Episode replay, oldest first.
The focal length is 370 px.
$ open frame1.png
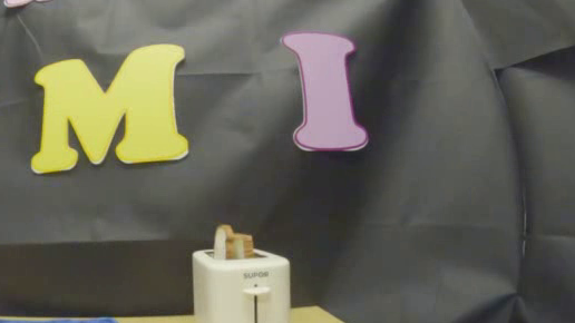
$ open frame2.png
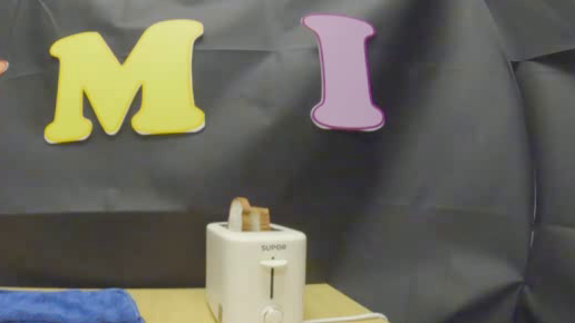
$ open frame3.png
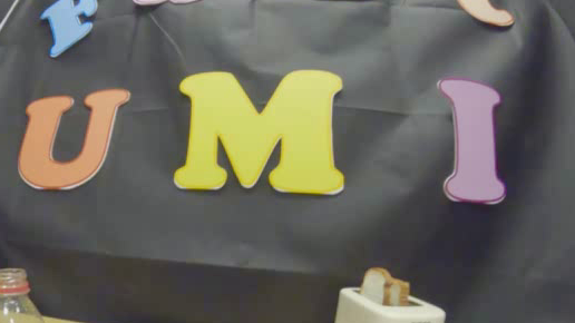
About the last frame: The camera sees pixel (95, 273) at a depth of 0.663 meters.
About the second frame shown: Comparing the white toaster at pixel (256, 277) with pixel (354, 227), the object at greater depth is pixel (354, 227).
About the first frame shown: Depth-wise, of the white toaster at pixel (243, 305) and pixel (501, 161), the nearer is the white toaster at pixel (243, 305).
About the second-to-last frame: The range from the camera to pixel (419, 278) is 0.672 meters.
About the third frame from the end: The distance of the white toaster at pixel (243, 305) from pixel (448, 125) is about 0.582 meters.
